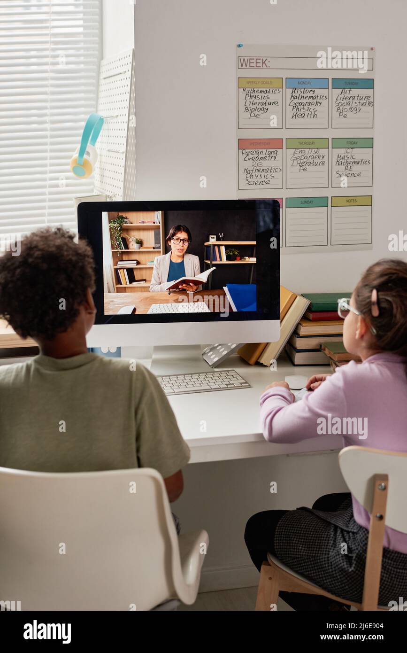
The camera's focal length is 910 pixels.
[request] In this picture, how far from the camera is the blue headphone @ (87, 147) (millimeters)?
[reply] 3178 mm
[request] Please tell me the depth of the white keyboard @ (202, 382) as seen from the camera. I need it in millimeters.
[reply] 2748 mm
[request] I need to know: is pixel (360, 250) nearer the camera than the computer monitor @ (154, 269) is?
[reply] no
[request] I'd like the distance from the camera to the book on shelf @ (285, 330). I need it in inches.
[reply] 115.4 in
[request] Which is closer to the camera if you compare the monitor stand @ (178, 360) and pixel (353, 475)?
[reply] pixel (353, 475)
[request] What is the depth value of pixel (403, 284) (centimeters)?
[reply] 229.5 cm
